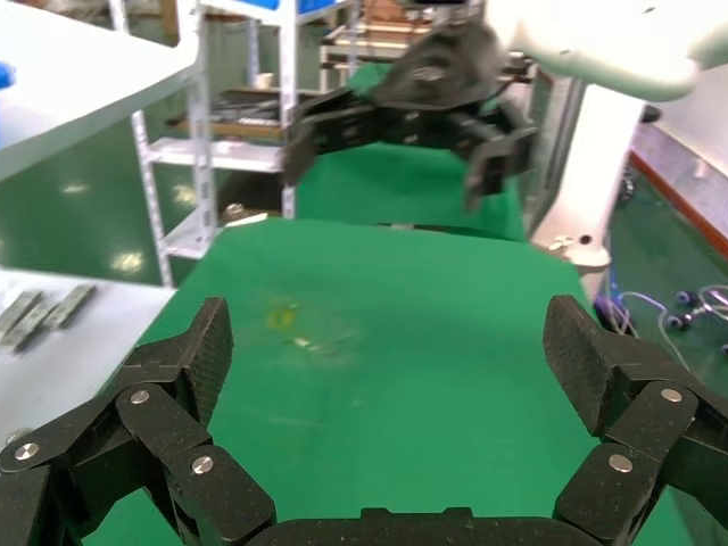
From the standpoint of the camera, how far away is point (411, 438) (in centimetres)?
47.0

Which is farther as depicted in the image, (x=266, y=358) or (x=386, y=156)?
(x=386, y=156)

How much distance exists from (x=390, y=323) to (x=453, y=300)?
0.334ft

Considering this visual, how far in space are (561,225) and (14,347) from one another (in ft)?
4.754

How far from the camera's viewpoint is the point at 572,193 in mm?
1509

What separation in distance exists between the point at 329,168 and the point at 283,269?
0.566 m

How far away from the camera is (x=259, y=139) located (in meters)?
1.324

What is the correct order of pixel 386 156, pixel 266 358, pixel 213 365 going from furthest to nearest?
pixel 386 156 → pixel 266 358 → pixel 213 365

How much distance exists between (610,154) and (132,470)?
1.571 m

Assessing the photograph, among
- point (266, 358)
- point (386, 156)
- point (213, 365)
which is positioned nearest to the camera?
point (213, 365)

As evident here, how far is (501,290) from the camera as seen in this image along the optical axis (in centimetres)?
68.8

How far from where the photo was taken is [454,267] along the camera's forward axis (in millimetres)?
726

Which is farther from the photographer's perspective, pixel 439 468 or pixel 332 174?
pixel 332 174

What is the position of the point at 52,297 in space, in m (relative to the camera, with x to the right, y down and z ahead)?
(-0.457, 0.036, 0.710)

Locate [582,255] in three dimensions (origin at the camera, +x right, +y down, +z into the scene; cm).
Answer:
(68.5, -5.5, 156.6)

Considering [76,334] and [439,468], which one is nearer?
[439,468]

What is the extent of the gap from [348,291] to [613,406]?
541 mm

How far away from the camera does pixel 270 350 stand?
550 millimetres

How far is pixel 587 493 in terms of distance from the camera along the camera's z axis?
3.05 inches

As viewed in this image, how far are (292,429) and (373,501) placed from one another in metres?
0.102

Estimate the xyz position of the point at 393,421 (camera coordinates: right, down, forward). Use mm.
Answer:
(28, 146, 485)

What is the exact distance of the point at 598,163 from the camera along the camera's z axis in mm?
1446

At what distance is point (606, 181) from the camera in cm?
146.4
